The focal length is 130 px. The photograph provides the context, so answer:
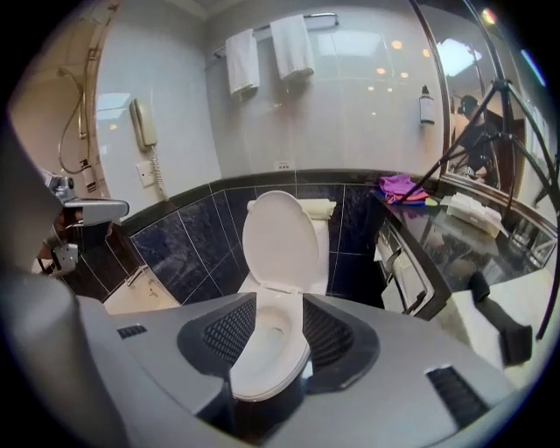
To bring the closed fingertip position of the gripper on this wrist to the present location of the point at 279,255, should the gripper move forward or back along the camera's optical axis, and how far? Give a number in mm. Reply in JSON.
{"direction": "forward", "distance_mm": 463}

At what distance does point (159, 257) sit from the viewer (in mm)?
435

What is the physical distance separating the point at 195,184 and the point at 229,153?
0.827ft

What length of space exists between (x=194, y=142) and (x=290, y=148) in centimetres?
48.4

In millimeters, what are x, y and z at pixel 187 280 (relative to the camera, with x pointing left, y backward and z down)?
(471, -566, 267)

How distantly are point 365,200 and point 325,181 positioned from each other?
8.23 inches

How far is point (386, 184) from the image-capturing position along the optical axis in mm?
436

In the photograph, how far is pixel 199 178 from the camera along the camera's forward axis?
23.62 inches

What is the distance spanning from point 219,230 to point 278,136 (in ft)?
2.04

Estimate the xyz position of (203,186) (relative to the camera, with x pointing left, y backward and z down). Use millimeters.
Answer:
(412, -634, -222)

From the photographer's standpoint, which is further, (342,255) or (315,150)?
(342,255)

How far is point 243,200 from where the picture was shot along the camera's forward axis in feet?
2.56

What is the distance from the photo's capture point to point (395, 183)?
1.390 feet

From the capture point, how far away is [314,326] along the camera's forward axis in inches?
3.35

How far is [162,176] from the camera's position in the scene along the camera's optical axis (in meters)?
0.42

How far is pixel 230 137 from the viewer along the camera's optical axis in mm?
604

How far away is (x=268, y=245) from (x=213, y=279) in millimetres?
463

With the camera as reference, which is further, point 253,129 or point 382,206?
point 253,129

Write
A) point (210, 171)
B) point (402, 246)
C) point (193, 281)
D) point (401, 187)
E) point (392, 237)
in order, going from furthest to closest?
point (210, 171)
point (193, 281)
point (401, 187)
point (392, 237)
point (402, 246)

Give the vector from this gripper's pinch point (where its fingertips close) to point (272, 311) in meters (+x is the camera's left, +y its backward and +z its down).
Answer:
(0.030, -0.463, 0.343)

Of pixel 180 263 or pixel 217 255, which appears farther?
pixel 217 255

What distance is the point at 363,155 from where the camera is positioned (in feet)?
1.52

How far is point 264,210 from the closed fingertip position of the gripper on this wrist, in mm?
449

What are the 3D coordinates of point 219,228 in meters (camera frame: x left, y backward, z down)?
(0.380, -0.777, 0.005)

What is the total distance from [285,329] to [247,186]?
0.81 meters

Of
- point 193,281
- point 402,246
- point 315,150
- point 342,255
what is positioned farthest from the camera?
point 342,255

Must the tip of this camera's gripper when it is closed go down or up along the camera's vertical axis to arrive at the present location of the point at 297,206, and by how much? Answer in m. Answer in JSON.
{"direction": "up", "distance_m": 0.130}
